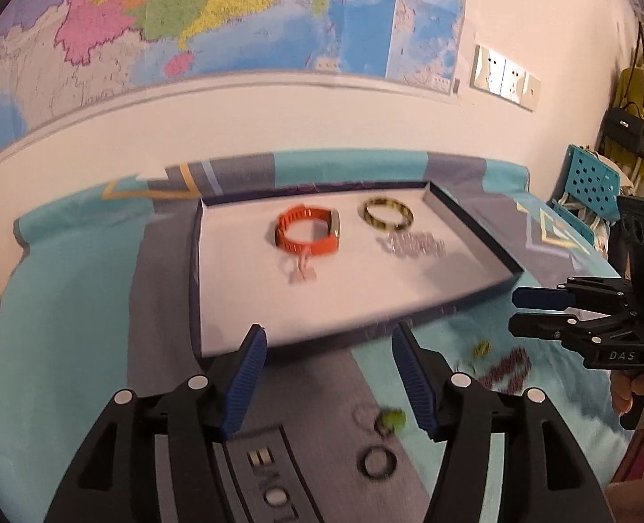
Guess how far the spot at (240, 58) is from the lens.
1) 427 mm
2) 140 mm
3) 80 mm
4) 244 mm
4
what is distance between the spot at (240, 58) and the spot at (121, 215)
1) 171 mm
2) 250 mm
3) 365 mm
2
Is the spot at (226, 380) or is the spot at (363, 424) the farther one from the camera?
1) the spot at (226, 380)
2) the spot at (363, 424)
2
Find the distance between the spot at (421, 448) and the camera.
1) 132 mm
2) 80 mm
1
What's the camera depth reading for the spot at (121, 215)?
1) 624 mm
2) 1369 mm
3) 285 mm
3
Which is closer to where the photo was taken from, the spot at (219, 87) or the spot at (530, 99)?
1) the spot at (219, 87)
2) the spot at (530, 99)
1
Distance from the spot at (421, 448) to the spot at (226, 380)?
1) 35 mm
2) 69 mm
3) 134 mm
3
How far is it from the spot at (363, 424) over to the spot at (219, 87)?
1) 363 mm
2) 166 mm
1
